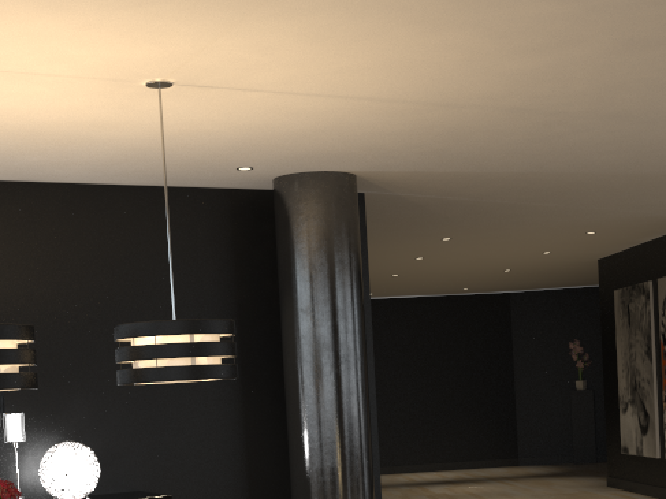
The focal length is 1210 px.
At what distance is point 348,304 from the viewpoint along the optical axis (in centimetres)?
780

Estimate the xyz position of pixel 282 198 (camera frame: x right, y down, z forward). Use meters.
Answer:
(-0.32, -0.31, 7.93)

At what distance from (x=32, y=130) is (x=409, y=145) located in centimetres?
215

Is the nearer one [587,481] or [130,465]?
[130,465]

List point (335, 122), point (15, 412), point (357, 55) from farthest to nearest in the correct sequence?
point (15, 412)
point (335, 122)
point (357, 55)

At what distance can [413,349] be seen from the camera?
61.5ft

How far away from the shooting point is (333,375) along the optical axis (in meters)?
7.70

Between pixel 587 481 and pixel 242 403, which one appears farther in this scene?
pixel 587 481

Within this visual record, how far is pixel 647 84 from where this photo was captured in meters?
6.02

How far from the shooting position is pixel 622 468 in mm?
13700

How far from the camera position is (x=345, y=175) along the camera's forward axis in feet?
26.0

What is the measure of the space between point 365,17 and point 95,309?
363 cm

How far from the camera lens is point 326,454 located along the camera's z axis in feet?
25.1

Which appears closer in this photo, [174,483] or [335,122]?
[335,122]

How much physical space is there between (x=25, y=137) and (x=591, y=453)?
13.5 m

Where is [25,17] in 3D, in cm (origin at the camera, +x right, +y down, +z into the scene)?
(-110, -82, 455)

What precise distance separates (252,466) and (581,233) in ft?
16.6

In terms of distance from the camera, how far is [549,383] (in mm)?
18710

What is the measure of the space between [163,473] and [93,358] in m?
0.87

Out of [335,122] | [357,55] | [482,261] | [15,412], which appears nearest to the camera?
[357,55]

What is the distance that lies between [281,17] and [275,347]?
12.8ft

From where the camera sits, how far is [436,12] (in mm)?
4747

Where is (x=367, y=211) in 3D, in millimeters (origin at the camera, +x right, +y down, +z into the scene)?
(271, -291, 9672)
